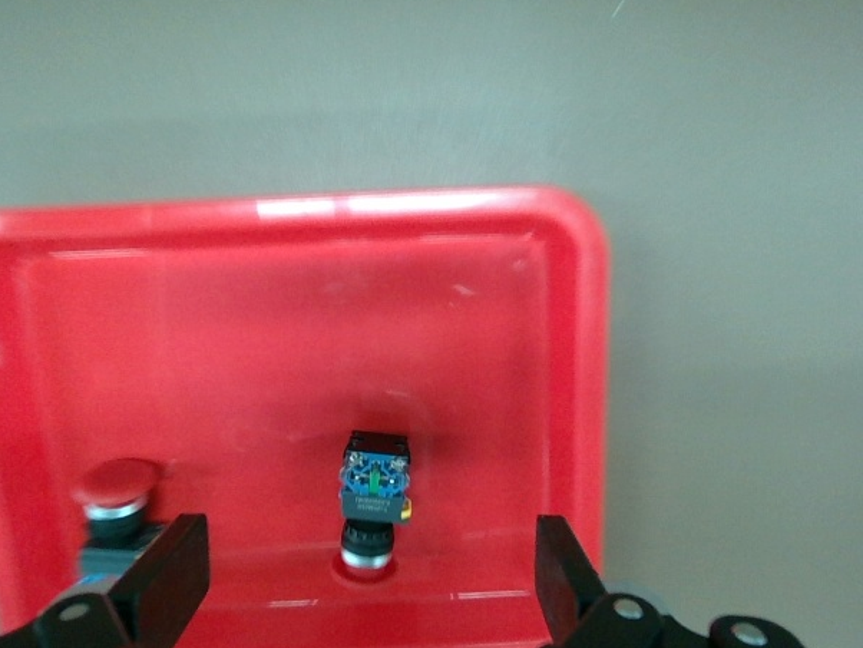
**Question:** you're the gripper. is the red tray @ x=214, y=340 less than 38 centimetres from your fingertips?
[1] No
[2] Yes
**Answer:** 2

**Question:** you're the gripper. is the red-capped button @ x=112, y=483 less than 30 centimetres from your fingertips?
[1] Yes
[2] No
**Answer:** 1

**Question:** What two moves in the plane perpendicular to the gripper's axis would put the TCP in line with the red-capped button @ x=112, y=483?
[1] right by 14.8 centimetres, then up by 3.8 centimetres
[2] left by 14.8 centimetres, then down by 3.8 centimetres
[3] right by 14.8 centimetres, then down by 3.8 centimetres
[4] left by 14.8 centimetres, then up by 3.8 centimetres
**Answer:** 2

